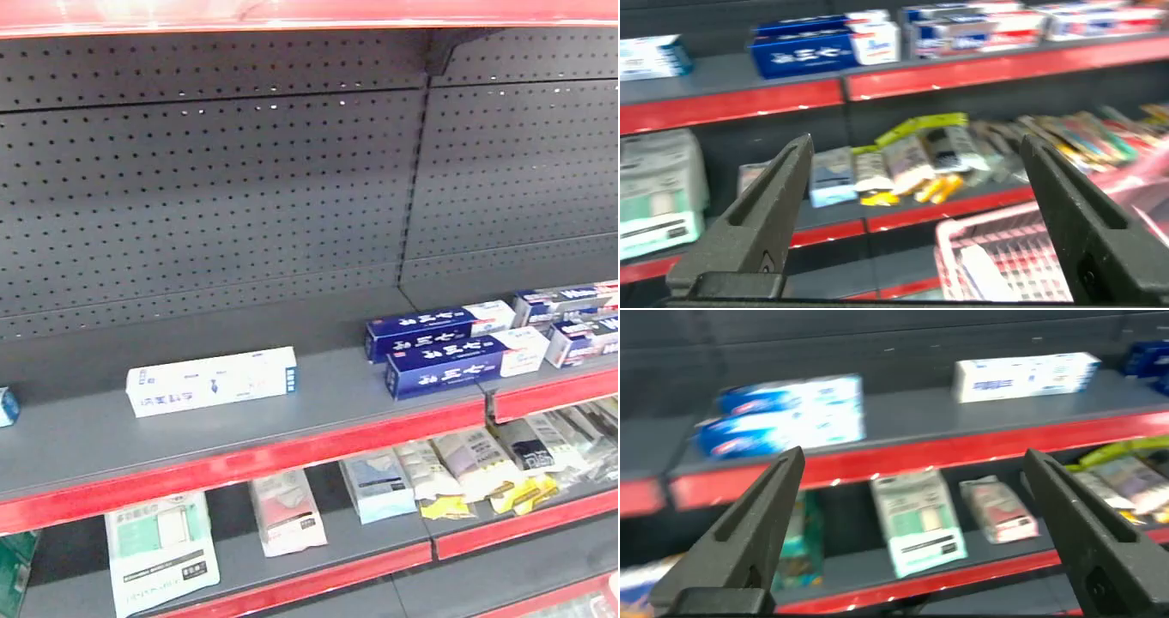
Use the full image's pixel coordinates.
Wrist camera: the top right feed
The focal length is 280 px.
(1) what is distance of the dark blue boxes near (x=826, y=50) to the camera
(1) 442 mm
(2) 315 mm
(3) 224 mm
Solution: 1
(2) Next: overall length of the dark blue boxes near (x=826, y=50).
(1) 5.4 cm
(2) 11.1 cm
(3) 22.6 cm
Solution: 3
